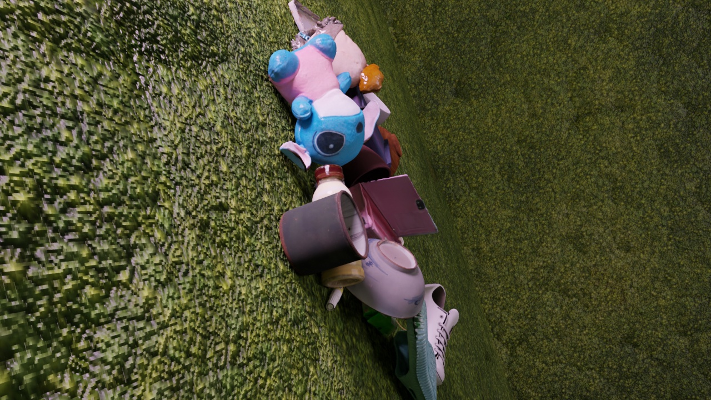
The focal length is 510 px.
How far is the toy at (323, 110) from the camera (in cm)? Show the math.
Edges: (323, 34), (323, 164)
Actual size across the line of sight ≈ 19.1 cm
Apparent size = 164 − 34 = 130 px
Distance from the camera = focal length × actual size / apparent size = 510 × 19.1 / 130 = 74.9 cm
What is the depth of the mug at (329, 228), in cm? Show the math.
Edges: (282, 246), (363, 221)
Actual size across the line of sight ≈ 10.2 cm
Apparent size = √((363 − 282)² + (246 − 221)²) = 85 px
Distance from the camera = focal length × actual size / apparent size = 510 × 10.2 / 85 = 61.2 cm
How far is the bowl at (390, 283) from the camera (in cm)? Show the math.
Edges: (361, 264), (424, 292)
Actual size across the line of sight ≈ 9.9 cm
Apparent size = √((424 − 361)² + (292 − 264)²) = 69 px
Distance from the camera = focal length × actual size / apparent size = 510 × 9.9 / 69 = 73.2 cm
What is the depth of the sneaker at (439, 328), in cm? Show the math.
Edges: (432, 283), (441, 384)
Actual size across the line of sight ≈ 21.0 cm
Apparent size = √((441 − 432)² + (384 − 283)²) = 101 px
Distance from the camera = focal length × actual size / apparent size = 510 × 21.0 / 101 = 106.0 cm
